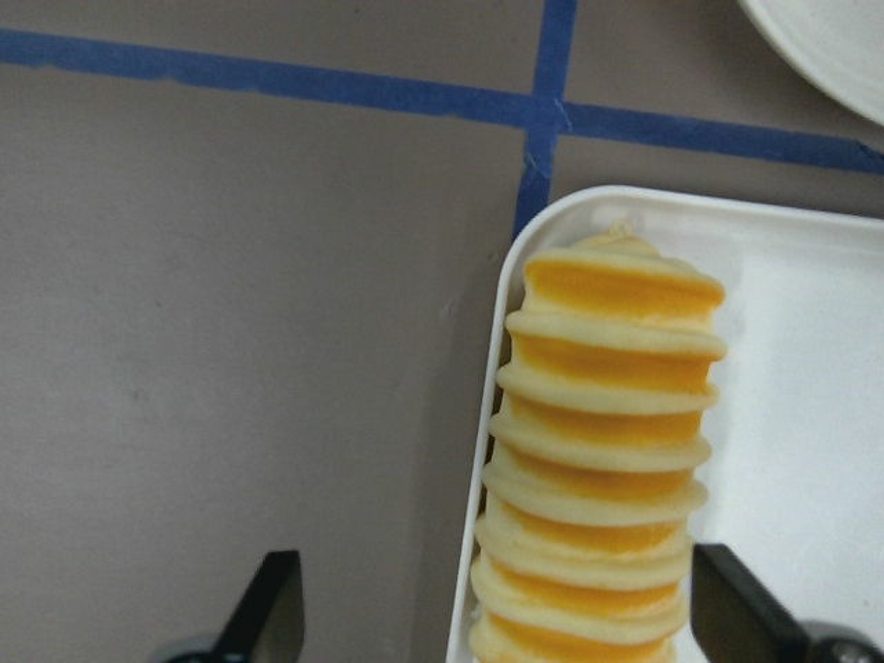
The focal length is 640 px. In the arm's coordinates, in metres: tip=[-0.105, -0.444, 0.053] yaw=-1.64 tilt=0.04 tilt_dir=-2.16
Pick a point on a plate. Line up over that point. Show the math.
Plate: at (793, 428)
Where the gripper would land: (480, 505)
Error right in the picture ≈ 0.110 m
Error up in the picture ≈ 0.017 m
Picture right, in the arm's axes = (cos(yaw), sin(yaw)) = (cos(-1.64), sin(-1.64)) = (-0.069, -0.998)
Picture up, in the arm's axes = (-sin(yaw), cos(yaw)) = (0.998, -0.069)
Move = error right × picture right + error up × picture up = 0.110 × (-0.069, -0.998) + 0.017 × (0.998, -0.069) = (0.009, -0.111) m
Target = tip + move = (-0.105, -0.444) + (0.009, -0.111) = (-0.096, -0.555) m
Distance to move = √(0.009² + (-0.111)²) = 0.111 m
Lined up before moving (within 0.02 m)? 0.111 ≥ 0.02, so no
